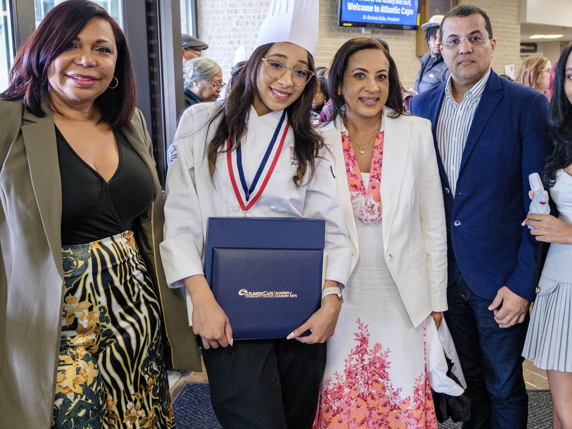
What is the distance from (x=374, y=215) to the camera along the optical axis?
194 cm

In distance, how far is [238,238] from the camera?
159cm

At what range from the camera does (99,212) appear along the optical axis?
157 cm

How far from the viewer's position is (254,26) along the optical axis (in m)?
6.84

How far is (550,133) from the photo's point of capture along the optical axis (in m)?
1.98

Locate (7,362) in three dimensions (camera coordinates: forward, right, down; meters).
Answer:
(1.47, -0.73, 0.39)

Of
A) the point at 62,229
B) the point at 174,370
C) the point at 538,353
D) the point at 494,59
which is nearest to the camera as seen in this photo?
the point at 62,229

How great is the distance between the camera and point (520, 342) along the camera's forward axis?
2130 mm

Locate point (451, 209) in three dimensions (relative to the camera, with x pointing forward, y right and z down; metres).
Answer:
(2.16, 0.65, -0.02)

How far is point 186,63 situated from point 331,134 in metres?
2.73

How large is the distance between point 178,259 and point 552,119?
139cm

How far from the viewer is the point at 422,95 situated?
244 centimetres

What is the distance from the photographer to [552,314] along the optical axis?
1.91m

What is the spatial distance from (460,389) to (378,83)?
46.2 inches

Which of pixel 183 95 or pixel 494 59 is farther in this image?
pixel 494 59

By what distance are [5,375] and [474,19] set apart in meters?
2.03

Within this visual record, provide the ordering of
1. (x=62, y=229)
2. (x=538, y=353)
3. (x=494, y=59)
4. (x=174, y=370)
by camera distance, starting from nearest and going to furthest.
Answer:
(x=62, y=229)
(x=538, y=353)
(x=174, y=370)
(x=494, y=59)

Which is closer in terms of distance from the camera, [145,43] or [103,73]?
[103,73]

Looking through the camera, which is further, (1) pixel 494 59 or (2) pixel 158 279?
(1) pixel 494 59

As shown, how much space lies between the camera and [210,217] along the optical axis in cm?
163

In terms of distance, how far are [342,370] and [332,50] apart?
21.2ft

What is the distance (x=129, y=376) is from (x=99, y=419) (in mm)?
142

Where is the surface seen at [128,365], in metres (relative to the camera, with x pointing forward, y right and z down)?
(1.63, -0.46, 0.44)
